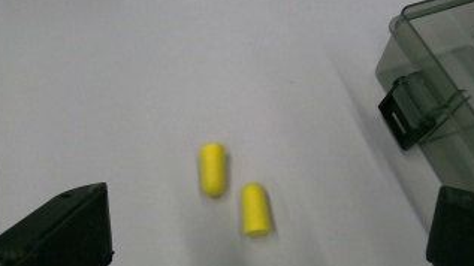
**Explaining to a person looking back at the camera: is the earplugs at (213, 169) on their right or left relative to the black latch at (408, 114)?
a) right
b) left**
a)

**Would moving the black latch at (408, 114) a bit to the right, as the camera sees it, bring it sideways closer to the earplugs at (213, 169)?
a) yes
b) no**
b)

